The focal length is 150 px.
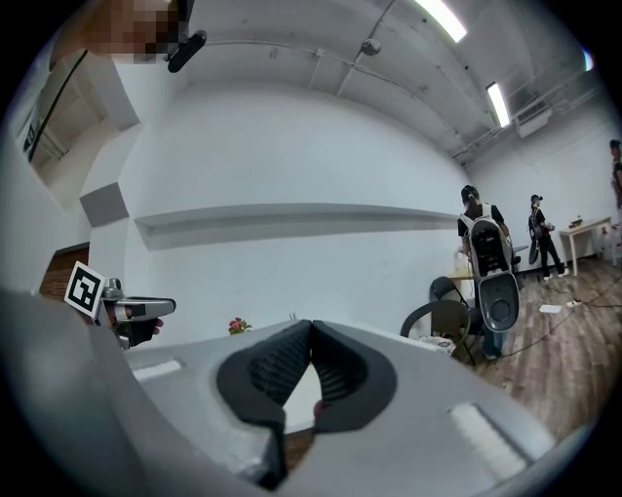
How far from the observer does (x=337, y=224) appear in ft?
3.468

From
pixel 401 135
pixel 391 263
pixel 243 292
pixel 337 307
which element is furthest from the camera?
pixel 401 135

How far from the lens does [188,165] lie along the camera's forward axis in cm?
66.7

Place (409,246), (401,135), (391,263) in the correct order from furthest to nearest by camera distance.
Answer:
(401,135)
(409,246)
(391,263)

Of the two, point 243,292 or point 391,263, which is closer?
point 243,292

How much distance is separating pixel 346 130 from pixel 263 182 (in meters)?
1.017

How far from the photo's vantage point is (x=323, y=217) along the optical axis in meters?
1.031

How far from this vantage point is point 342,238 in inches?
41.23

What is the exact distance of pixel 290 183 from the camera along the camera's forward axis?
83.1cm

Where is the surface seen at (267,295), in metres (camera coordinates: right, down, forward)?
(-0.254, 0.277, 0.823)

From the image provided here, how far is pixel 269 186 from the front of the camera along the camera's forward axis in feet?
2.589

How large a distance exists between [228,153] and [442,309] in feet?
6.258

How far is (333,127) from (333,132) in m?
0.084

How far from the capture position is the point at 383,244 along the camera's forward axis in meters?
1.159

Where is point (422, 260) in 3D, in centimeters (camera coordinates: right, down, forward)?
(113.9, 12.7, 129.0)

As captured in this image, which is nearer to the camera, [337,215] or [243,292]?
[243,292]

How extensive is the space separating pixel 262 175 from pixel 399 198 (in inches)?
42.90

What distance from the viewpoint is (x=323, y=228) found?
1014 mm

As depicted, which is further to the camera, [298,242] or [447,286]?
[447,286]

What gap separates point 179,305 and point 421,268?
6.460 ft

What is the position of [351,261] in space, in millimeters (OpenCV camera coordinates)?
(290, 95, 1030)

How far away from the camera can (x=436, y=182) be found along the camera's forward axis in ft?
4.919

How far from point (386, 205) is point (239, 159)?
1076 millimetres
